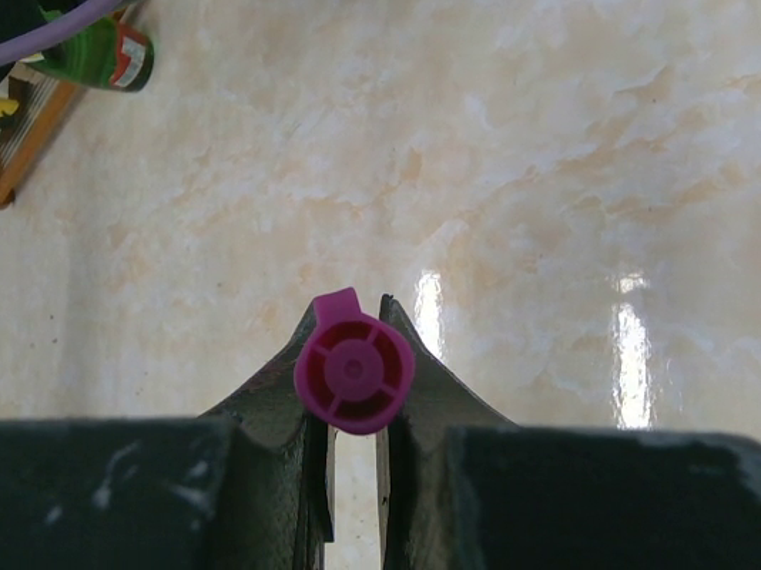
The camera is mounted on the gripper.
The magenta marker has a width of 0.6 inches.
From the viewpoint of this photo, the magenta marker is 3.1 inches away.
